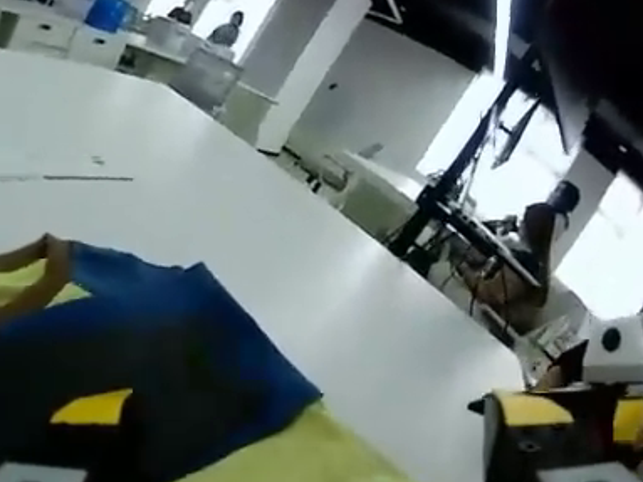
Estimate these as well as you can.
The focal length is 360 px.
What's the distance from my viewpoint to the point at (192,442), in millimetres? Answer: 152 millimetres from the camera.
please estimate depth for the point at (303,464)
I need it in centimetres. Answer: Somewhere near 17.7 centimetres.
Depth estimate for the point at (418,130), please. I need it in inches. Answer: Looks like 183.4 inches.
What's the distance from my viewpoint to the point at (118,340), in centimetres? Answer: Maybe 17.7 centimetres.
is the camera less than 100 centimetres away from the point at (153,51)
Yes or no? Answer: No.
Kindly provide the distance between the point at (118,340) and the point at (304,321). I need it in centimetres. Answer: Close to 17.9 centimetres.
